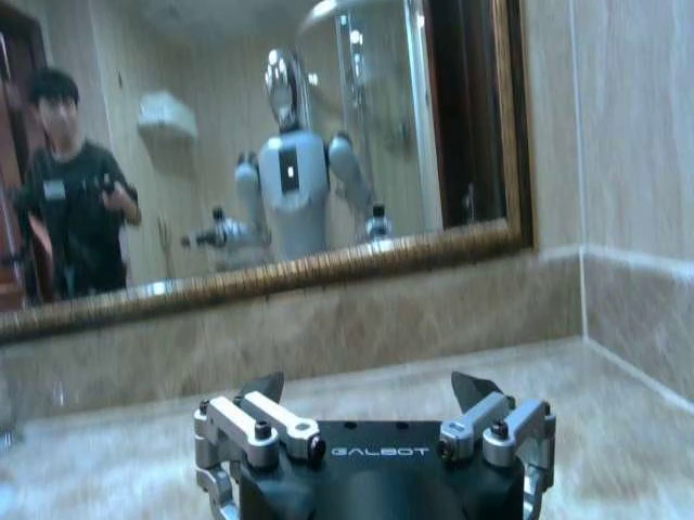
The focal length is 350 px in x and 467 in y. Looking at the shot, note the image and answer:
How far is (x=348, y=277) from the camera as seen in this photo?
2.173 ft

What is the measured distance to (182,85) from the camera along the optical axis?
2.856 meters

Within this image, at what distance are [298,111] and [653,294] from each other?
1.264 m

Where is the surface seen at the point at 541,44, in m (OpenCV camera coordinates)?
(0.332, -0.288, 0.605)

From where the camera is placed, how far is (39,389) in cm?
70.5

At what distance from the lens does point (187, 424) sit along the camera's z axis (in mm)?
597

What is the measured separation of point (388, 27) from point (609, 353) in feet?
7.361

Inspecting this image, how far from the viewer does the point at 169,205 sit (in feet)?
8.758

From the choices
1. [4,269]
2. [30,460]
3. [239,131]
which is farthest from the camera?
[239,131]

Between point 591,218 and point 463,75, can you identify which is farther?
point 463,75

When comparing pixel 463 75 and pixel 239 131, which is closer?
pixel 463 75

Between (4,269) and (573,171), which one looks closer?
(573,171)

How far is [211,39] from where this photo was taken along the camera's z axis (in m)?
2.880

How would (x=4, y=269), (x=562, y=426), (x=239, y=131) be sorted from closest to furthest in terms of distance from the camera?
(x=562, y=426) < (x=4, y=269) < (x=239, y=131)

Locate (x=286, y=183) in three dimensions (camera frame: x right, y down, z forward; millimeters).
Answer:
(-258, -256, 1442)

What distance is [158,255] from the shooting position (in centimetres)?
251.7

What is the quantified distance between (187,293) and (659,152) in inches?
30.01

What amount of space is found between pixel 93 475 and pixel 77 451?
100mm

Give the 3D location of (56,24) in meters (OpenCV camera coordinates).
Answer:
(-1.697, -1.055, 2.032)

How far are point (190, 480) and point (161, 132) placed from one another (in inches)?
101.89

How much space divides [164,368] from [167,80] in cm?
255.1

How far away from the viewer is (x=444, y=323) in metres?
0.655

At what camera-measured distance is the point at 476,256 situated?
64.0 cm
